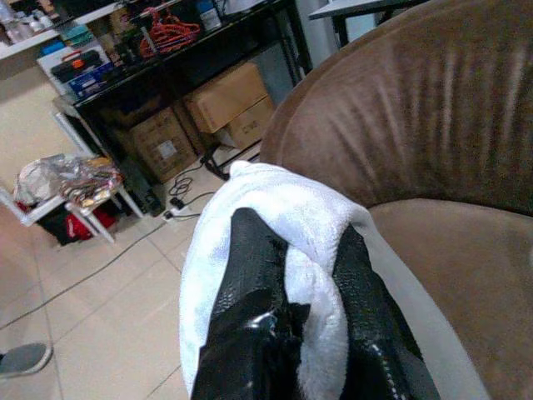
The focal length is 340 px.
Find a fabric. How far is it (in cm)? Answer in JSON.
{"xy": [419, 112], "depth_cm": 65.1}
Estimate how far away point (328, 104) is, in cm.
69.2
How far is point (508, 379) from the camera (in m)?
0.42
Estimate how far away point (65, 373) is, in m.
1.20
